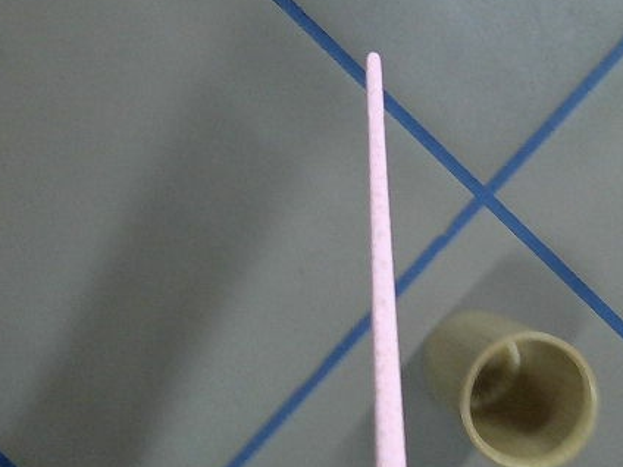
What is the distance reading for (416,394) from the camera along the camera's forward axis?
0.52 meters

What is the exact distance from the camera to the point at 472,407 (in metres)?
0.52

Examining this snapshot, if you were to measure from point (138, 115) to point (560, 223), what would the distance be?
33.1cm

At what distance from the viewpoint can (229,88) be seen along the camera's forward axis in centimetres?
51.5

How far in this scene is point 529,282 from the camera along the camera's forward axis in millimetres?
524

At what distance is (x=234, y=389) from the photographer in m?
0.52

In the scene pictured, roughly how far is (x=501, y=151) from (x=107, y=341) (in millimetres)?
333

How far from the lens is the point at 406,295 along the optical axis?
521 mm

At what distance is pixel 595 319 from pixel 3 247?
455mm

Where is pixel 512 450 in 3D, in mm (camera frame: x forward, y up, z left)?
(420, -137, -127)

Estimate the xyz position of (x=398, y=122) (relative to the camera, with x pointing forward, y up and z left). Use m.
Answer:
(0.519, 0.084, -0.066)

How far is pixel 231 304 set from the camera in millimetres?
517

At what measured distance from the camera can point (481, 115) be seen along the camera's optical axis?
0.52 m

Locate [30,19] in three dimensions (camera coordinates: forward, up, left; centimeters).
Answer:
(50.9, 15.5, 20.5)

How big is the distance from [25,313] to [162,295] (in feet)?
0.33

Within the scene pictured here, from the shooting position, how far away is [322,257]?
518 mm

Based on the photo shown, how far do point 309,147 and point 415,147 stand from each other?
0.264ft

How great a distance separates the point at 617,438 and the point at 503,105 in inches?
10.97
